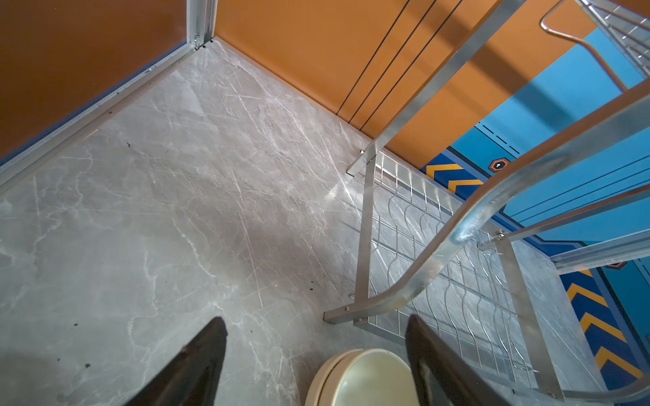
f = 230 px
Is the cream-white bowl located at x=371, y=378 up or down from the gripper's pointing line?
down
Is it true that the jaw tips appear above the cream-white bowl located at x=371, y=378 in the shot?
yep
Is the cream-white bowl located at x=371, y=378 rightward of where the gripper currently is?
yep
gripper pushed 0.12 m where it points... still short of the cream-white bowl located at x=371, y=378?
nope
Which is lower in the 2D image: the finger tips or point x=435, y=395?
point x=435, y=395
